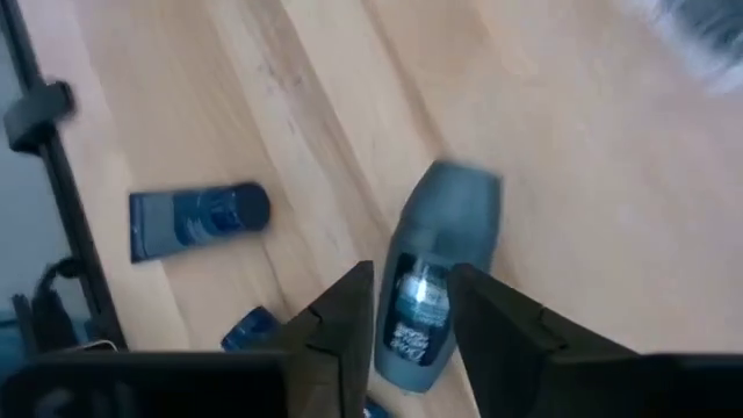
- How much does the wrist need to advance for the fingertips to be even with the grey roll-on bottle at pixel (445,237) in millimeters?
= 49
- What's the lateral misalignment of the grey roll-on bottle at pixel (445,237) relative to the jaws in millimeters? Use signs: + is right.
= +20
